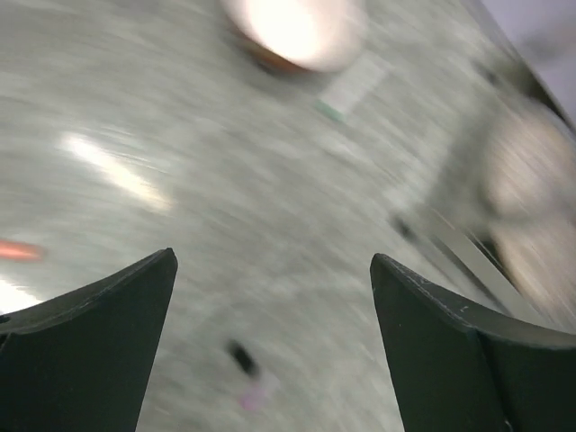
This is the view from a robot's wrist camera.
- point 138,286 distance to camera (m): 0.112
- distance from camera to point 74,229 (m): 0.272
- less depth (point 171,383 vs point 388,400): point 171,383
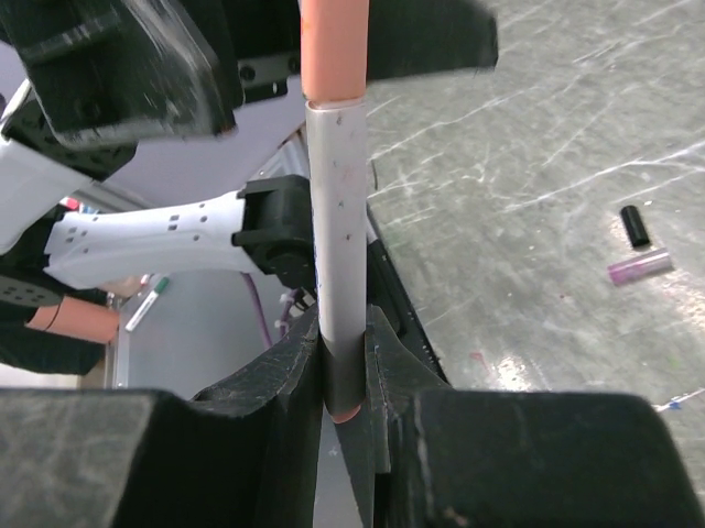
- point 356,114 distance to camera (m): 0.085
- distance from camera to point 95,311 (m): 0.782
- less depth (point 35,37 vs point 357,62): point 357,62
